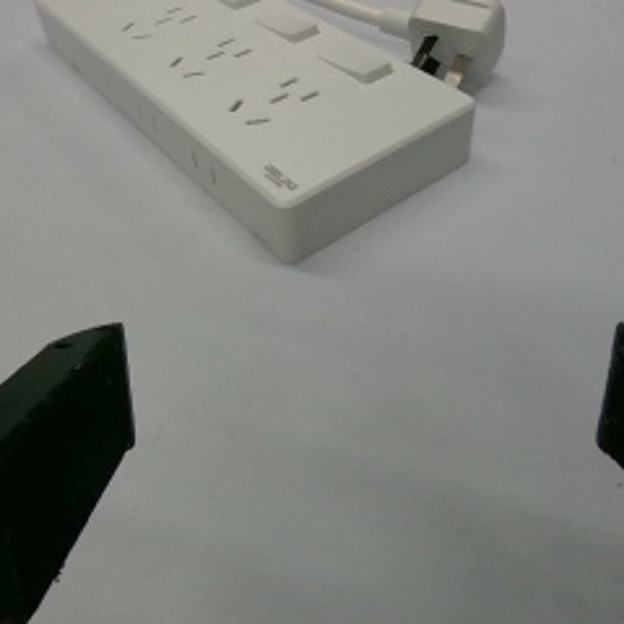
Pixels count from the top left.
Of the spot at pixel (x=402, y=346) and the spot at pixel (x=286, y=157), the spot at pixel (x=286, y=157) is higher.
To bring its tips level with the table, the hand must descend 4.2 cm.
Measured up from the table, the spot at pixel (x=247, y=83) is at 2.4 cm.
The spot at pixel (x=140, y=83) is 2.4 cm above the table.
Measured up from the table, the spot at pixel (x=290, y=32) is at 2.6 cm.
